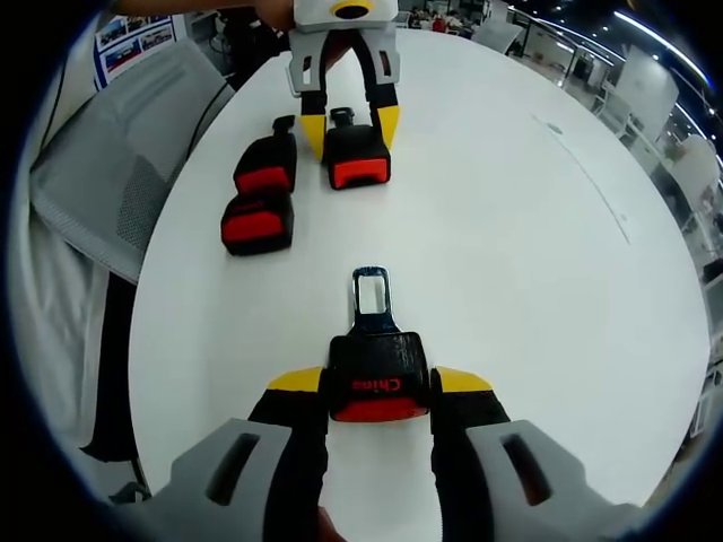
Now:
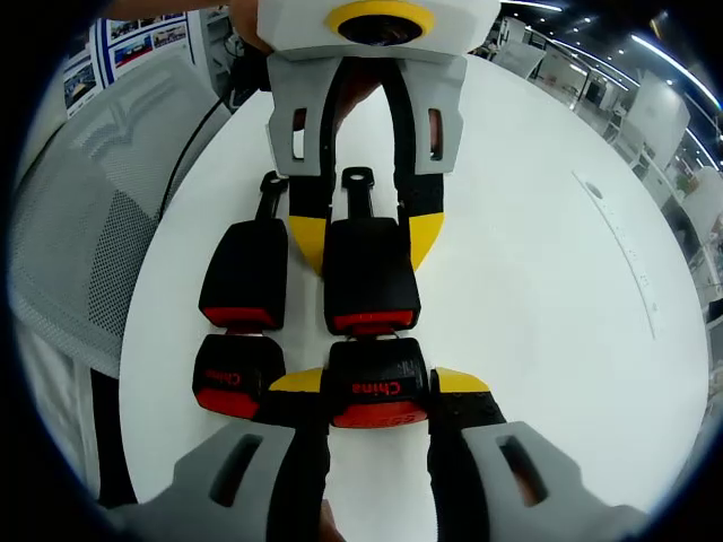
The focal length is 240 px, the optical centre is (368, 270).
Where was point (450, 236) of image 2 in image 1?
[412, 147]
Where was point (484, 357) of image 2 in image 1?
[443, 211]
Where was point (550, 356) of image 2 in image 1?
[505, 221]
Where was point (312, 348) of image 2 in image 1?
[314, 206]
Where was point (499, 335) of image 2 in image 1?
[455, 200]
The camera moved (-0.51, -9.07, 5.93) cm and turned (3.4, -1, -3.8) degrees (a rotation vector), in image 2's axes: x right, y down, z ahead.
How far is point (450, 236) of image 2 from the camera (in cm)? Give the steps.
Match in image 1: (412, 147)
Lens distortion: too large to triangulate
Depth ~ 18.6 cm
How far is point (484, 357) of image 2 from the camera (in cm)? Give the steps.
Match in image 1: (443, 211)
Lens distortion: too large to triangulate
Depth ~ 13.6 cm
